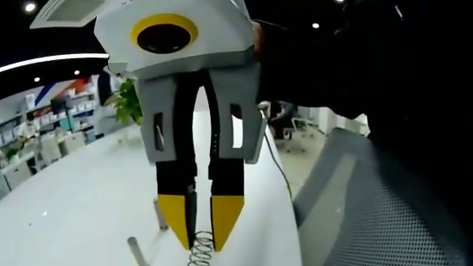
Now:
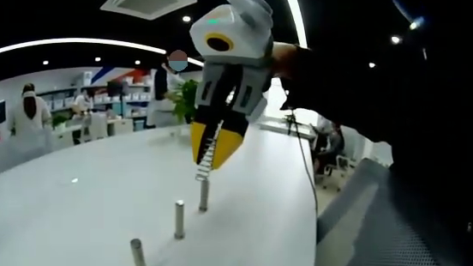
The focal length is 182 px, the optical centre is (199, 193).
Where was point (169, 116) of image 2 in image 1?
[114, 121]
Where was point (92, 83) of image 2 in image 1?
[37, 105]
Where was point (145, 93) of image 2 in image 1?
[90, 101]
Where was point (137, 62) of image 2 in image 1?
[76, 72]
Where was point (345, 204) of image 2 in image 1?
[321, 182]
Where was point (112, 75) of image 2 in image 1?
[54, 92]
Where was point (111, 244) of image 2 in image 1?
out of view
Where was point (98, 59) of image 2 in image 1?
[37, 79]
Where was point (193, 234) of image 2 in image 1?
[159, 262]
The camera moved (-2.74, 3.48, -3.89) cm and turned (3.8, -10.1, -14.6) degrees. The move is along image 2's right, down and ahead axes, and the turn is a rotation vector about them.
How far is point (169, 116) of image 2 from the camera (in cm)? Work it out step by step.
Match in image 1: (114, 121)
Lens distortion: too large to triangulate
Estimated depth ~ 148.2 cm
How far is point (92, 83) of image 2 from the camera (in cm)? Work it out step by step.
Match in image 1: (37, 105)
Lens distortion: too large to triangulate
Estimated depth ~ 334.3 cm
